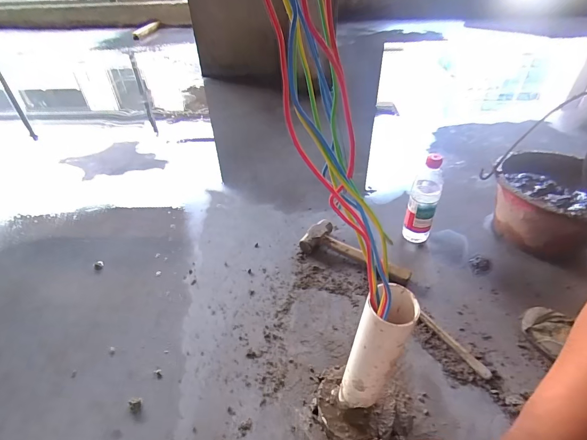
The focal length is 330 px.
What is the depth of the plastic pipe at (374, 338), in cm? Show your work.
Opposite edges: (399, 284), (358, 407)
Actual size across the view ~ 15.2 cm
Size in the image = sqrt((399 - 358)**2 + (407 - 284)**2) = 130 px
Distance from the camera = focal length * actual size / size in the image = 330 * 15.2 / 130 = 38.6 cm
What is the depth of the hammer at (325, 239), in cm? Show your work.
Opposite edges: (301, 238), (411, 274)
Actual size across the view ~ 26.8 cm
Size in the image = sqrt((411 - 301)**2 + (274 - 238)**2) = 116 px
Distance from the camera = focal length * actual size / size in the image = 330 * 26.8 / 116 = 76.2 cm
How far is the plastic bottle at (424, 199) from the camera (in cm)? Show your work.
Opposite edges: (436, 153), (411, 243)
Actual size across the view ~ 21.6 cm
Size in the image = sqrt((436 - 411)**2 + (243 - 153)**2) = 93 px
Distance from the camera = focal length * actual size / size in the image = 330 * 21.6 / 93 = 76.6 cm
